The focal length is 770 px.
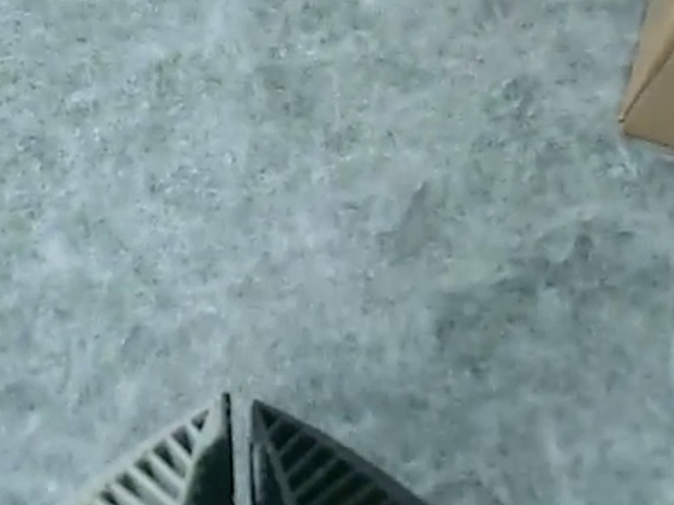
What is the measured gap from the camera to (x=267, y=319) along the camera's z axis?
17.8cm

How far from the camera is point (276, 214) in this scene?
19.0 cm

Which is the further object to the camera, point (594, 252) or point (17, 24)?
point (17, 24)

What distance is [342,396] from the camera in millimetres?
170

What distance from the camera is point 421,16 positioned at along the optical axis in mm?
217

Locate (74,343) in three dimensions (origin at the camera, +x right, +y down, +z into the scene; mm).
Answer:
(-60, 21, 174)

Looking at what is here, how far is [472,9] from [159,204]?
0.102m

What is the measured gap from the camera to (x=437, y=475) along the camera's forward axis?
163 mm

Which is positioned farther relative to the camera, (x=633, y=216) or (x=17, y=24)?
(x=17, y=24)

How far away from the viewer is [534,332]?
0.177m

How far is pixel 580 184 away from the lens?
19.4 centimetres

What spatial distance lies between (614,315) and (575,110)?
0.187 ft

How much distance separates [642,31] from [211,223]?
0.127 m

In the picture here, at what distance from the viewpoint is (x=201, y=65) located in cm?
20.8

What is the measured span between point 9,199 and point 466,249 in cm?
11.2

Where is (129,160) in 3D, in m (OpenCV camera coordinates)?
(-0.052, -0.023, 0.195)

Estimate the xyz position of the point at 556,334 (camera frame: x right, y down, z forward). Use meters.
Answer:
(0.050, 0.019, 0.177)

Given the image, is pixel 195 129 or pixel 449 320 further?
pixel 195 129

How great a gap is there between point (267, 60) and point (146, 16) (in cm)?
3.7

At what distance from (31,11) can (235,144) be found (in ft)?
0.234

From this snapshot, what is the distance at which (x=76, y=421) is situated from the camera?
166mm
